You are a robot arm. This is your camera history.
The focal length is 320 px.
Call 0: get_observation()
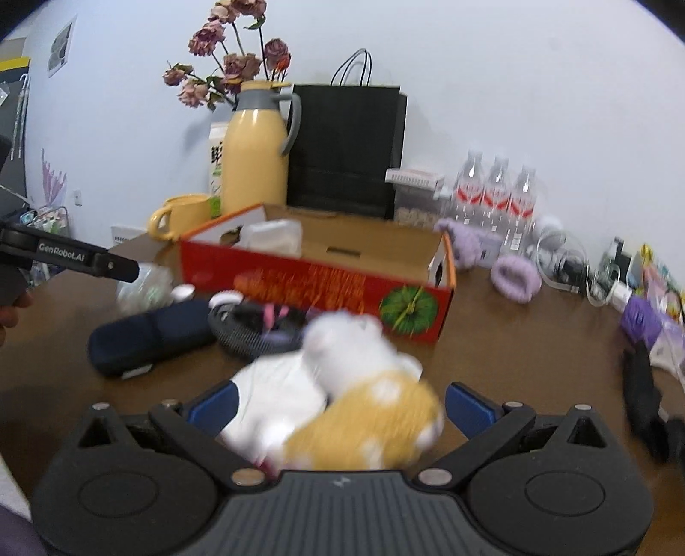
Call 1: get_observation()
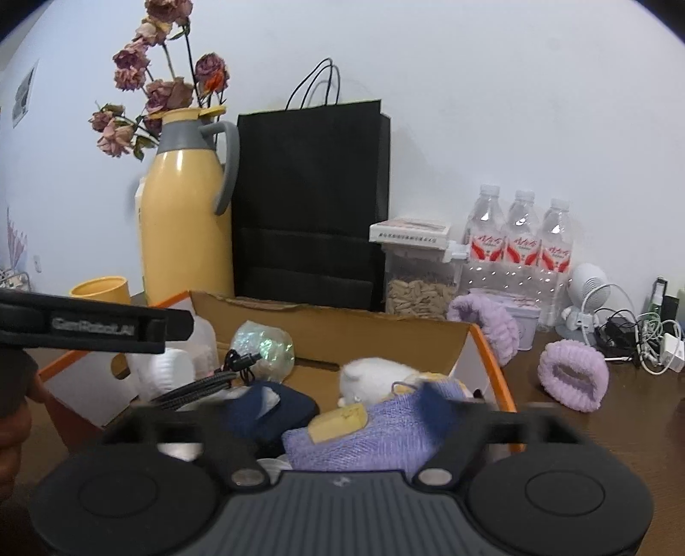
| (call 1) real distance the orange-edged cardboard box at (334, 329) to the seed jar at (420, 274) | 0.161 m |
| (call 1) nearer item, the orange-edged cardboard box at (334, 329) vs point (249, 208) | the orange-edged cardboard box at (334, 329) |
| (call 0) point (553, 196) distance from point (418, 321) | 0.561 m |
